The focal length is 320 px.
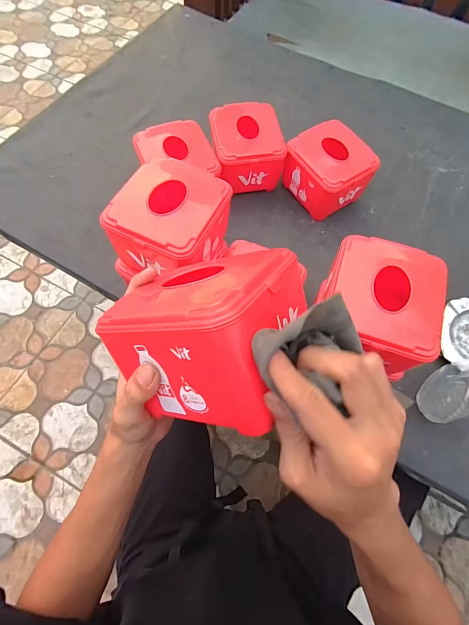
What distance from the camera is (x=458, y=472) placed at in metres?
0.435

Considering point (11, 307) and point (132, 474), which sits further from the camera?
point (11, 307)

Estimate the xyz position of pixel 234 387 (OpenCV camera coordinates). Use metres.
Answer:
(0.000, 0.045, 0.192)

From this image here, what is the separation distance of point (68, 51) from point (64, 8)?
38.2 cm

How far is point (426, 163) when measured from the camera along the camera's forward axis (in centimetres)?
64.2

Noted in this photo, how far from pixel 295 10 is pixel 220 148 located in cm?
105.4

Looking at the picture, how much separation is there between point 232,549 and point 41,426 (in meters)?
0.617

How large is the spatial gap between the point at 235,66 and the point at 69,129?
405 millimetres

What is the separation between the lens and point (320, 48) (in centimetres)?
108.9

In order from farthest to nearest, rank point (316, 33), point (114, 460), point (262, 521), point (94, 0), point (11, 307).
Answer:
point (94, 0) > point (316, 33) > point (11, 307) > point (262, 521) > point (114, 460)

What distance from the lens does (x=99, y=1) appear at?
1.633 metres

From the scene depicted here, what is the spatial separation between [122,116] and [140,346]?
636 mm

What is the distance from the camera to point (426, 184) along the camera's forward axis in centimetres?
61.8

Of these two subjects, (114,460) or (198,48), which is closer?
(114,460)

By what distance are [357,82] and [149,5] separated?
5.051 feet

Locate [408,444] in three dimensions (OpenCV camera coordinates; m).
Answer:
(0.250, 0.189, 0.452)

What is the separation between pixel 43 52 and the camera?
1.421m

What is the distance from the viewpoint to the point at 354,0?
3.722 ft

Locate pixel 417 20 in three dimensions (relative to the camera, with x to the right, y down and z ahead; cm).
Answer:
(62.6, -100.1, 107.8)

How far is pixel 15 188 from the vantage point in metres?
0.566

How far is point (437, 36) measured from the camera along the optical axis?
104.7cm

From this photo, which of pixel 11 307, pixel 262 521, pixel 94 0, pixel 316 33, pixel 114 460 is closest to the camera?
pixel 114 460

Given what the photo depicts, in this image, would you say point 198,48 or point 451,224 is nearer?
point 451,224
